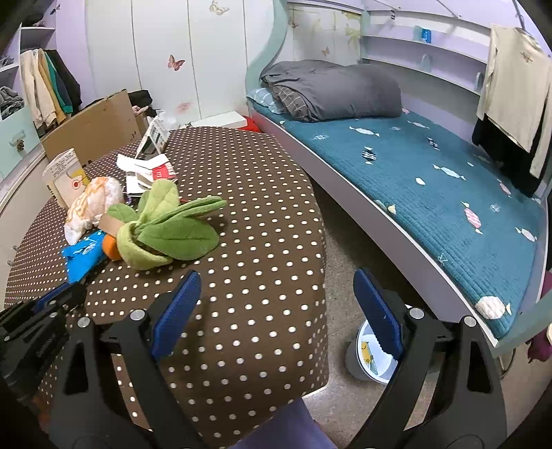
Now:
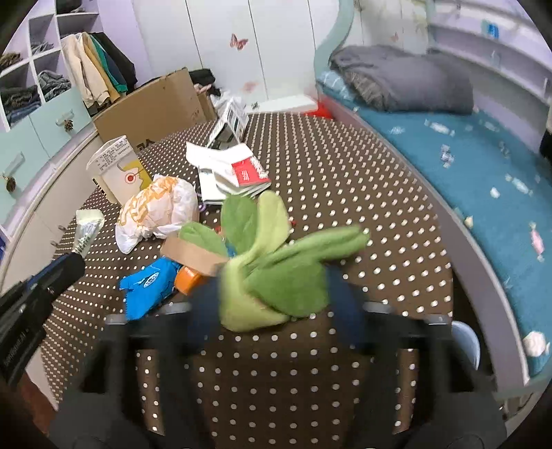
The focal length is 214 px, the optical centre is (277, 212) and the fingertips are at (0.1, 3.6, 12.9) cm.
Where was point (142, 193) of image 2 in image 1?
[84, 193]
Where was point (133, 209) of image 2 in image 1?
[77, 207]
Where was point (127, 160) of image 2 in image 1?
[73, 169]
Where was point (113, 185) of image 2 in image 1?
[63, 190]
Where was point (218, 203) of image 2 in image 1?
[139, 195]
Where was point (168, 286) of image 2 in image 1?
[100, 254]
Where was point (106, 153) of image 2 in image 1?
[58, 162]
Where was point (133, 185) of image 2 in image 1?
[78, 190]
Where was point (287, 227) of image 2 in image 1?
[177, 200]
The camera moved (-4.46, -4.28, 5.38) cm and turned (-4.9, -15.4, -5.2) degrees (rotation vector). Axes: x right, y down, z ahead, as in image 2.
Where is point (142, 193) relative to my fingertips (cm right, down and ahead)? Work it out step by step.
Match in image 1: (84, 193)
Lens distortion: too large to triangulate
Estimated depth ≈ 17.9 cm
Right of the camera ≈ -13.3 cm
Down from the camera ≈ -1.9 cm
Offset = (right, down, depth) − fingertips = (-13.3, -1.9, 17.9) − (0.1, 3.6, 12.9) = (-13.4, -5.5, 5.0) cm
Between the fingers? no
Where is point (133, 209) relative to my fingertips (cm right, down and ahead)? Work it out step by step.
Match in image 1: (77, 207)
Lens distortion: too large to triangulate
Estimated depth ≈ 18.0 cm
Right of the camera ≈ -14.6 cm
Down from the camera ≈ -0.3 cm
Offset = (right, down, depth) − fingertips = (-14.6, -0.3, 18.0) − (0.1, 3.6, 12.9) = (-14.7, -3.9, 5.1) cm
Between the fingers? no
